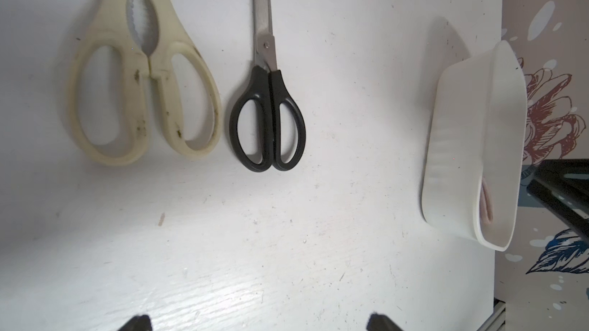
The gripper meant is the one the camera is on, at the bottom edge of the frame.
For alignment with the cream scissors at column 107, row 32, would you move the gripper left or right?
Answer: Left
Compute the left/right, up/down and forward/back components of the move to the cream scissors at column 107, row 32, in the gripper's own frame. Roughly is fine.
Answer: Left 8 centimetres, up 10 centimetres, forward 8 centimetres
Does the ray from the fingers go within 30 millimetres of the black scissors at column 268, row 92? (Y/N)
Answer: N
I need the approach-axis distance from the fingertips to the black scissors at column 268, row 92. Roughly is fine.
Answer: About 13 centimetres
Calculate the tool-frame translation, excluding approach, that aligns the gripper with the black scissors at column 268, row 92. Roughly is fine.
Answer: Right 1 centimetre, up 7 centimetres
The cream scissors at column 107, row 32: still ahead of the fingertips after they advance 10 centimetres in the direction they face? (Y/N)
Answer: N
